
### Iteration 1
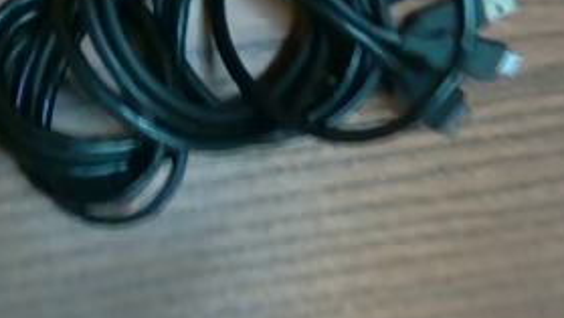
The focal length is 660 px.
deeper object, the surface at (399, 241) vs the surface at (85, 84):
The surface at (399, 241).
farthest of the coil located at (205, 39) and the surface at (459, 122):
The surface at (459, 122).

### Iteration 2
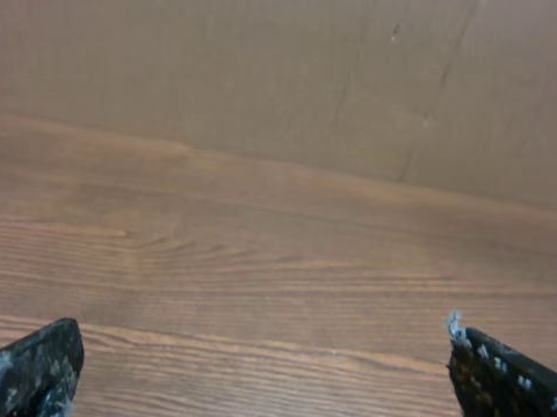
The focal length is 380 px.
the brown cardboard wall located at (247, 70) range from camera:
0.56 m.
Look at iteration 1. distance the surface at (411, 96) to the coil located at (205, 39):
0.07 m.

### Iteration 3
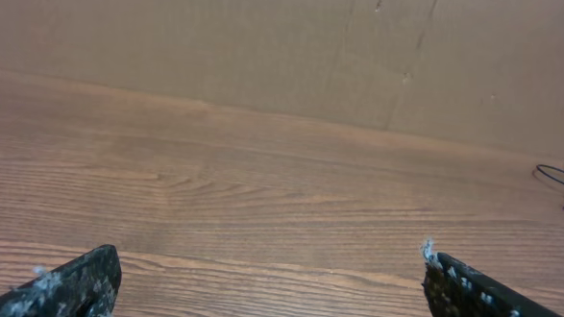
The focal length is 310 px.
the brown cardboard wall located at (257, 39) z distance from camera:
0.56 m.
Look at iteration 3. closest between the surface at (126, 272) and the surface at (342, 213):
The surface at (126, 272).
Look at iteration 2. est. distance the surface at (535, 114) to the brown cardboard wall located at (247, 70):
0.48 m.
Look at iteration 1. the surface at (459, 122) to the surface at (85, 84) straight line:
0.14 m.
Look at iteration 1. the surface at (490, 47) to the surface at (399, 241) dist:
0.07 m.
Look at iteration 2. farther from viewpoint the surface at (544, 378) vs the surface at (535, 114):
The surface at (535, 114).
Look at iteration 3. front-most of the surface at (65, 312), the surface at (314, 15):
The surface at (65, 312).
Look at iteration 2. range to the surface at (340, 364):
0.30 m.
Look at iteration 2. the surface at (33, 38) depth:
0.52 m.
